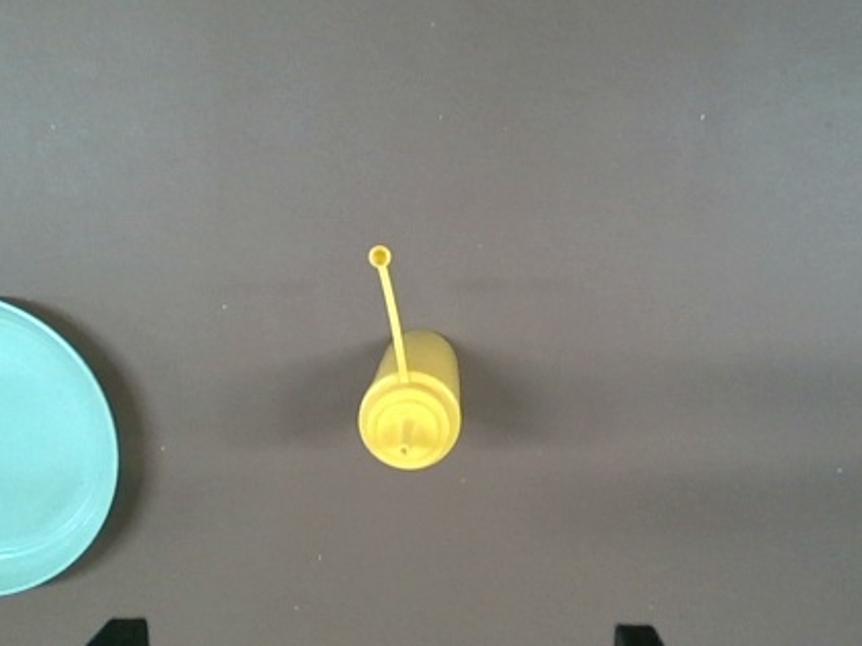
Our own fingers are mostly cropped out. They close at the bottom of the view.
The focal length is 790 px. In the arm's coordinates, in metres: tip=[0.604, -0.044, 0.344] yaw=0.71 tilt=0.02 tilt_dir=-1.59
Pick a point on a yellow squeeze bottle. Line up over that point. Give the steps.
Yellow squeeze bottle: at (409, 416)
Spot straight below the gripper: (419, 428)
Gap right in the picture ≈ -0.005 m
Gap up in the picture ≈ 0.005 m
Picture right, in the arm's axes = (cos(yaw), sin(yaw)) = (cos(0.71), sin(0.71)) = (0.758, 0.652)
Picture up, in the arm's axes = (-sin(yaw), cos(yaw)) = (-0.652, 0.758)
Move = gap right × picture right + gap up × picture up = -0.005 × (0.758, 0.652) + 0.005 × (-0.652, 0.758) = (-0.007, 0.001) m
Target = tip + move = (0.604, -0.044) + (-0.007, 0.001) = (0.597, -0.043) m
Length of the move = √((-0.007)² + 0.001²) = 0.007 m
Lined up before the move (within 0.02 m)? 0.007 < 0.02, so yes
